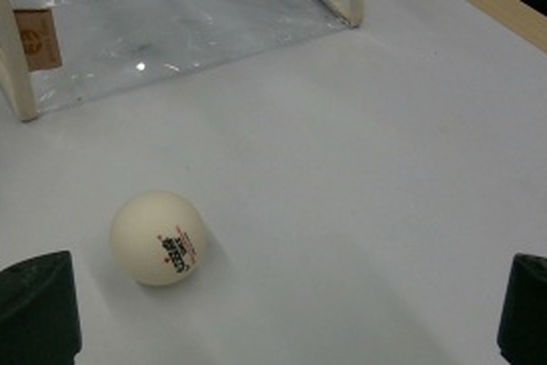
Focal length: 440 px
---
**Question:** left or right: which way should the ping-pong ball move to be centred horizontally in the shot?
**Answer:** right

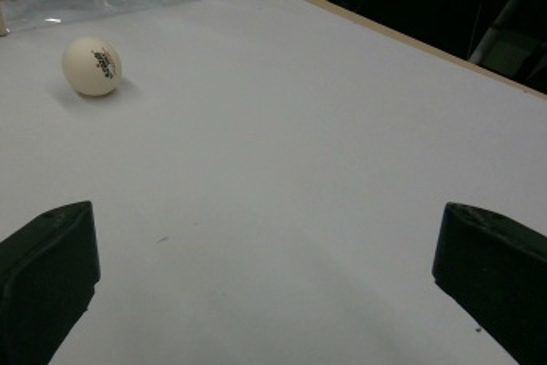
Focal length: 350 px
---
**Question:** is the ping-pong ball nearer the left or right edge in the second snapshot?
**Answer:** left

